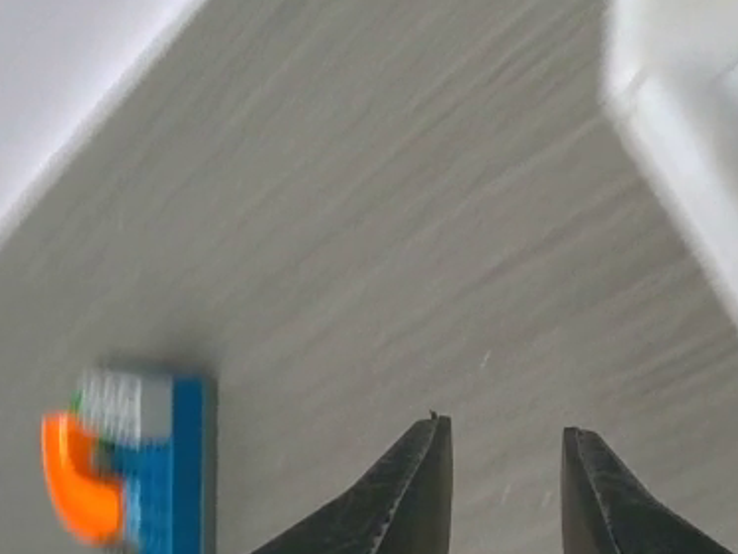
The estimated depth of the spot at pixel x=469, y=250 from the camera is 14.6 in.
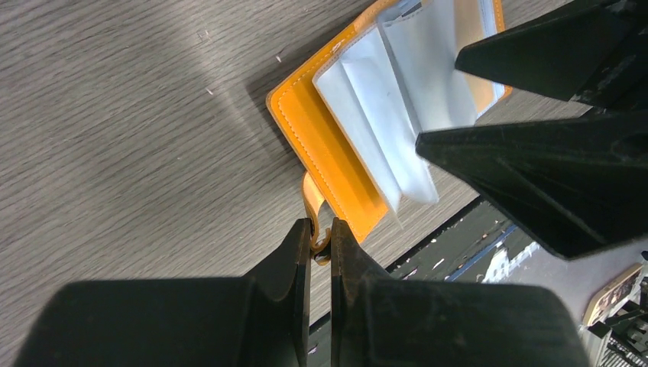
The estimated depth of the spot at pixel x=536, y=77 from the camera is 6.6 in.
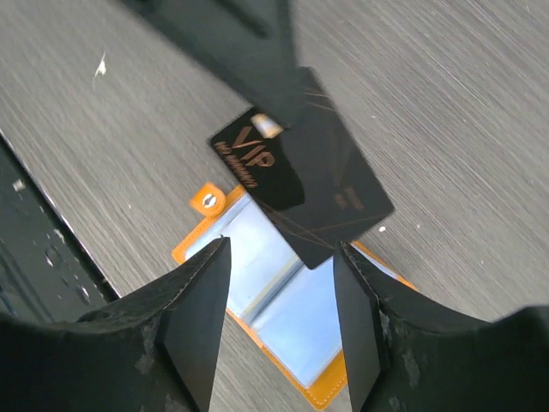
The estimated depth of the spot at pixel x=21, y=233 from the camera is 11.7 in.
